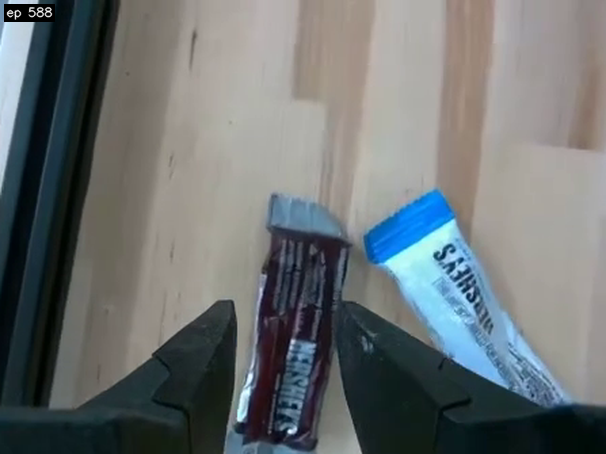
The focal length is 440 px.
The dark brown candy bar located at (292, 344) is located 3.4 centimeters from the end effector's fingertips.
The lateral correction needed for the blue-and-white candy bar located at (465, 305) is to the right.
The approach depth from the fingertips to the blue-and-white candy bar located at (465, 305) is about 2.3 centimeters.
